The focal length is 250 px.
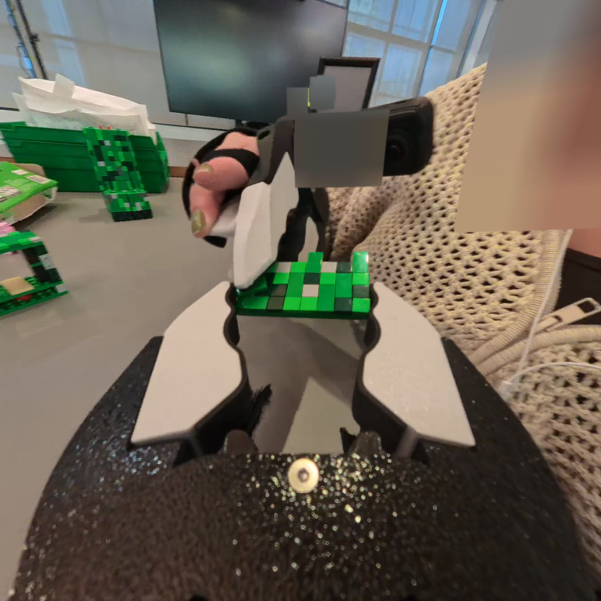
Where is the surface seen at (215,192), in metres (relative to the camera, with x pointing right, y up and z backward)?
(-0.051, 0.065, -0.152)

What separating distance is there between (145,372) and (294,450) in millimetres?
131

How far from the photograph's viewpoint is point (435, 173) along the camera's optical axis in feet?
0.751

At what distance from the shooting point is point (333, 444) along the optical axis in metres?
0.176

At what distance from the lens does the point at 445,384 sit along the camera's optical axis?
0.073m

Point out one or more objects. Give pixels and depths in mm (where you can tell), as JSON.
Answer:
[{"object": "green box", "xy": [19, 192], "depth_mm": 418}, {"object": "small green frame build", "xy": [26, 269]}, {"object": "cream knit sweater", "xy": [423, 260], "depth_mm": 214}, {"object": "flat green plate", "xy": [318, 286], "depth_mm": 126}]

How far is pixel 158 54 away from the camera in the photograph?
9.652ft

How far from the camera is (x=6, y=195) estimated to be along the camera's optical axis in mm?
394

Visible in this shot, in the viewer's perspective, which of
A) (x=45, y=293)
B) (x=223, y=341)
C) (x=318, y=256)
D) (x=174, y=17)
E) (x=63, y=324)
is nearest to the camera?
(x=223, y=341)

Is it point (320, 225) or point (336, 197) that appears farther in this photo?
point (336, 197)

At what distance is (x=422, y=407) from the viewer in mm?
67

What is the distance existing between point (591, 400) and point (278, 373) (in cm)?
19.3

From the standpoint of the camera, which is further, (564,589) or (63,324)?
(63,324)

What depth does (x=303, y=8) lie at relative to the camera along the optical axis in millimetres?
2239

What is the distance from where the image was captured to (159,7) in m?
1.938

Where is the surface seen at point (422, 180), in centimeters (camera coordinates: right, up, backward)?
(11.5, 11.4, -23.8)

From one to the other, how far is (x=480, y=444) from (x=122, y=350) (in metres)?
0.263

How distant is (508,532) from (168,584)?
0.057 m
